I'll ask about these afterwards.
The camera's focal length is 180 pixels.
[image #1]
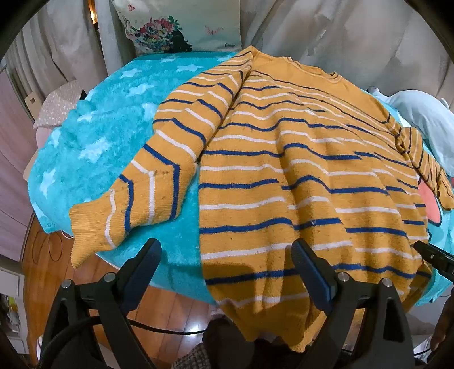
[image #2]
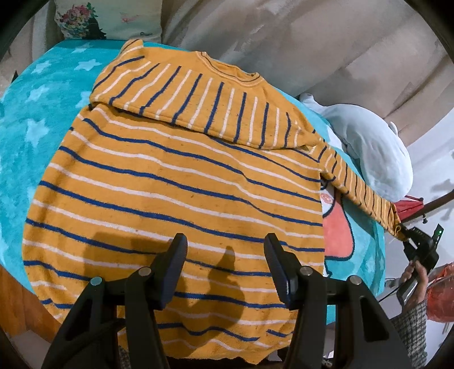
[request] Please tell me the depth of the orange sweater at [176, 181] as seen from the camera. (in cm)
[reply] roughly 17.7 centimetres
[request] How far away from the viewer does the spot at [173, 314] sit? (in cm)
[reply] roughly 12.6 centimetres
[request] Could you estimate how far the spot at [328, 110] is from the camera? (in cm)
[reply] roughly 41.4 centimetres
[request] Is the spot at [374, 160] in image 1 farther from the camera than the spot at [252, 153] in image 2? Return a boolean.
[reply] false
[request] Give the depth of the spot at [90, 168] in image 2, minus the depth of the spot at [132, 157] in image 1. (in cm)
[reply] -4.8 centimetres
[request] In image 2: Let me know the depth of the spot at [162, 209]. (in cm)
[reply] roughly 15.9 centimetres
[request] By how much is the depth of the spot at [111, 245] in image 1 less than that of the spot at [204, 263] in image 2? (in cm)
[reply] 3.3 centimetres
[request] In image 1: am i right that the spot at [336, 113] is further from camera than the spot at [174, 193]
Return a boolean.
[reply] true
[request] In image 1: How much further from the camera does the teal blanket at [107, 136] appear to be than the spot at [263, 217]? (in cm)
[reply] roughly 6.6 centimetres
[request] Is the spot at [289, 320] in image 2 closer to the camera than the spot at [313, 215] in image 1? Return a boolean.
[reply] false
